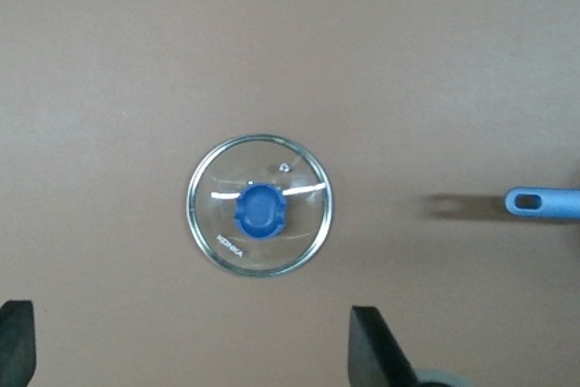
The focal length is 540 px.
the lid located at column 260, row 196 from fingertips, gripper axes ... right: 0.046 m / down: 0.043 m / forward: 0.422 m
